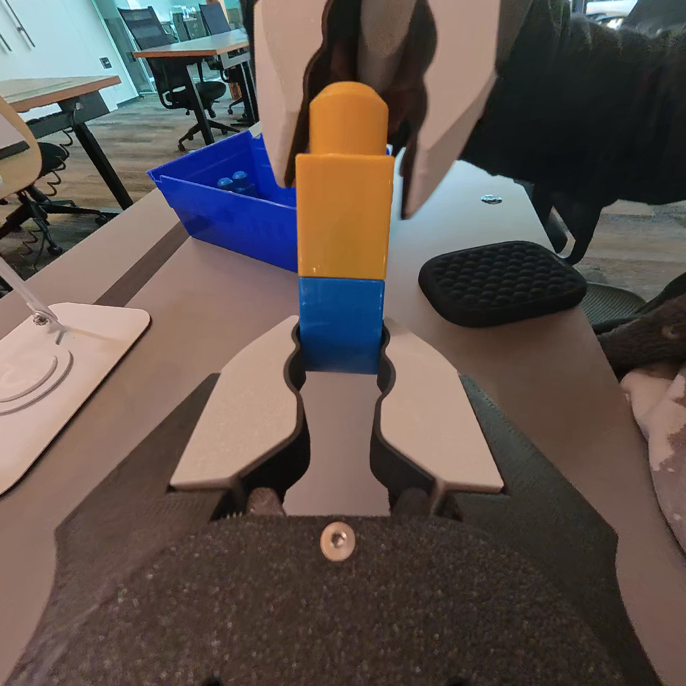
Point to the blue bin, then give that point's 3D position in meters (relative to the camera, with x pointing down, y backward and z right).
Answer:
(230,219), at (-0.167, -0.388, -0.152)

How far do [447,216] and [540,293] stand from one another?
0.233 m

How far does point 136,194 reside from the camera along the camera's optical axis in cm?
240.4

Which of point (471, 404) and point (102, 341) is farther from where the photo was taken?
point (102, 341)

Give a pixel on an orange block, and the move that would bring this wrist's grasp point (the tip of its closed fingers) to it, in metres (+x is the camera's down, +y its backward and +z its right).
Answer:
(343, 215), offset (-0.033, 0.047, 0.001)

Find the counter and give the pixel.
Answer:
(222,315)

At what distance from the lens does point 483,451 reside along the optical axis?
69 millimetres

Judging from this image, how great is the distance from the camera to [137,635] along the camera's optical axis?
0.128 ft

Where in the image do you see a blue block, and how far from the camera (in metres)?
(341,326), 0.110 metres

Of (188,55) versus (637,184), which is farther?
(188,55)

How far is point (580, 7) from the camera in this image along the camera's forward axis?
1068 mm

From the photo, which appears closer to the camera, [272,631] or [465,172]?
[272,631]

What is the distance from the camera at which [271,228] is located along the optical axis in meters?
0.357

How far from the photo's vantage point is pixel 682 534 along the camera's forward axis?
0.606ft

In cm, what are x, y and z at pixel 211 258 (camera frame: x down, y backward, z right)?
(-13.1, -44.4, -20.3)

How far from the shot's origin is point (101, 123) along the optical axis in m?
4.066

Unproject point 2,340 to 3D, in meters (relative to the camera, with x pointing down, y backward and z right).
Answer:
(-0.003, -0.342, -0.404)

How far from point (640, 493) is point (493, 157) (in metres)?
0.280

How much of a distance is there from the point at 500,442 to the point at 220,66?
370.7 cm

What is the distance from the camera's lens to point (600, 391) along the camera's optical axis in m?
0.264
